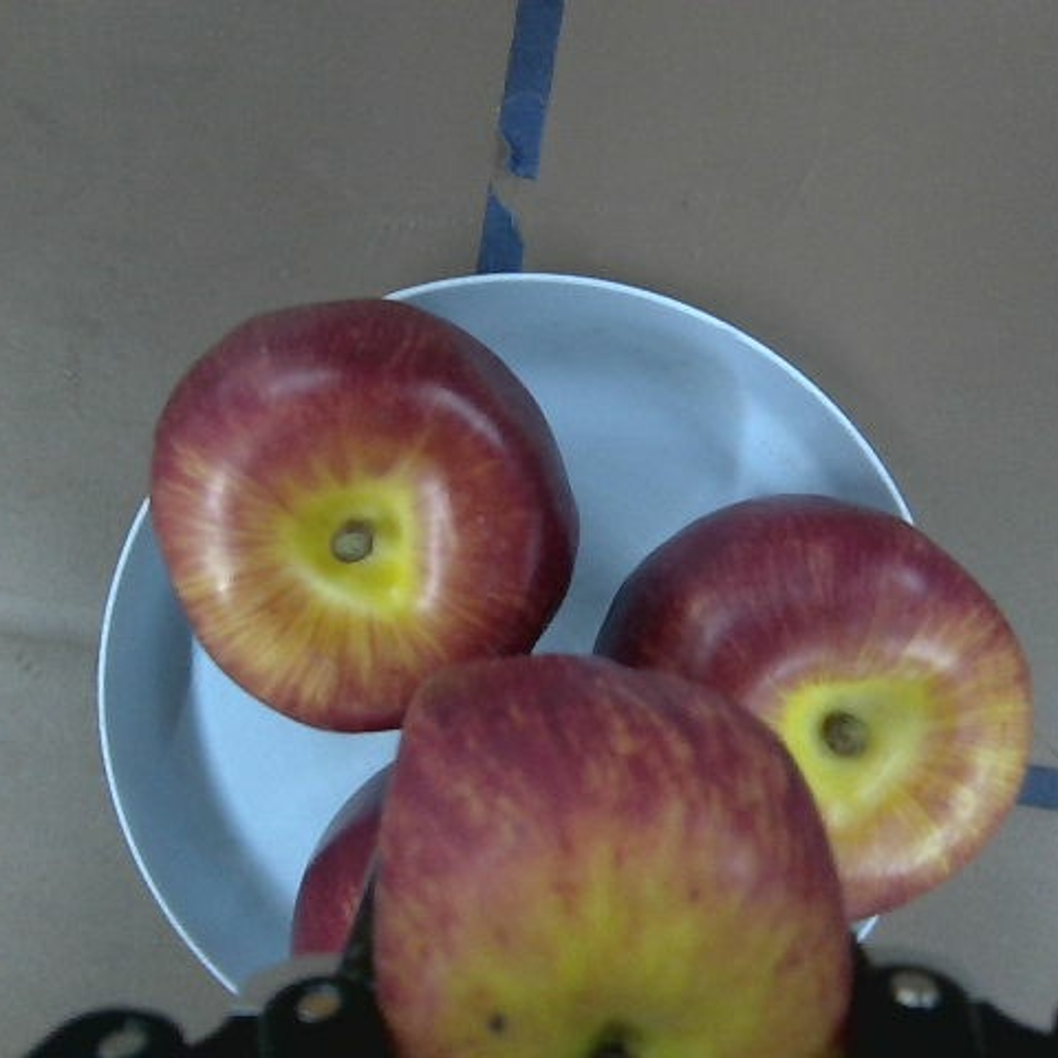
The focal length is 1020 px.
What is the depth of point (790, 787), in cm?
11.9
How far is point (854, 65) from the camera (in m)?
0.221
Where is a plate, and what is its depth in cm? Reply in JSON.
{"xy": [677, 417], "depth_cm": 22.5}
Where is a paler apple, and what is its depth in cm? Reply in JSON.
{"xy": [609, 880], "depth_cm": 10.6}
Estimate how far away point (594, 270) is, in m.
0.227
